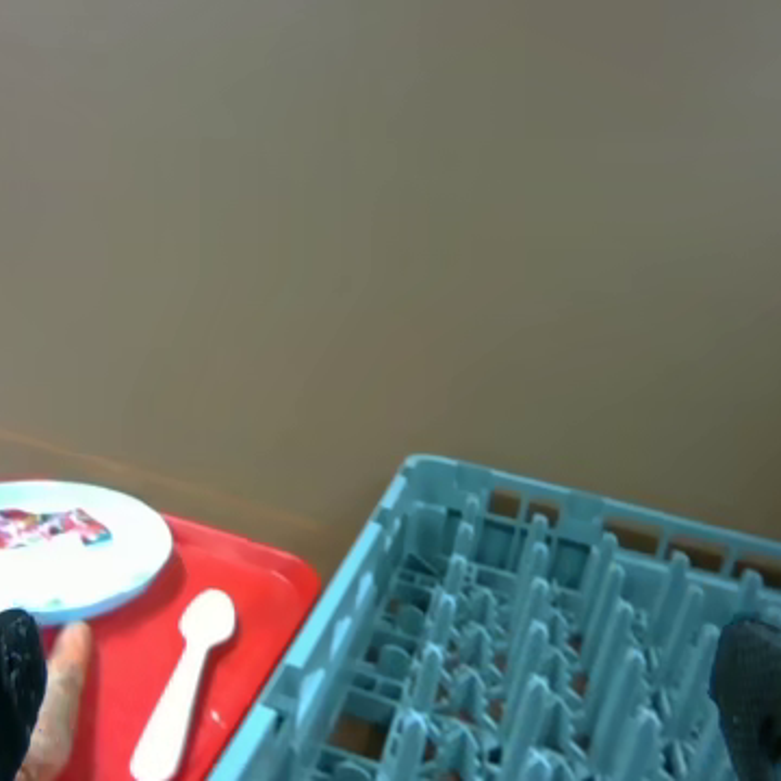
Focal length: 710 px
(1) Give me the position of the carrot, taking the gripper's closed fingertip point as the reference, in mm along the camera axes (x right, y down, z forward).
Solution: [-156, 122, 254]
